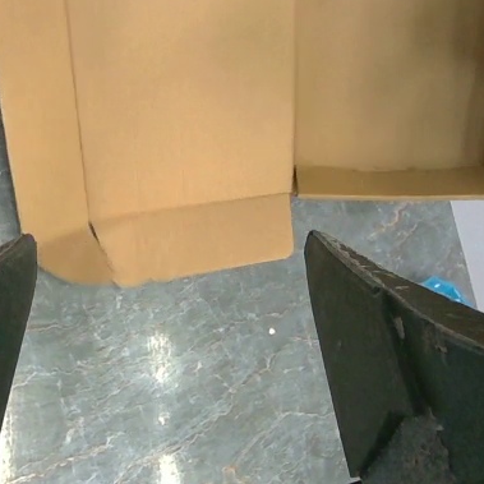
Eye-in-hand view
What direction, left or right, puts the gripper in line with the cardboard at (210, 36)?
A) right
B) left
A
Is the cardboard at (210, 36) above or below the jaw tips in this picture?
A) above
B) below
A
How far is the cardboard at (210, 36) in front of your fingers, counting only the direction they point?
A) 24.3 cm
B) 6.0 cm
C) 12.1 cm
A
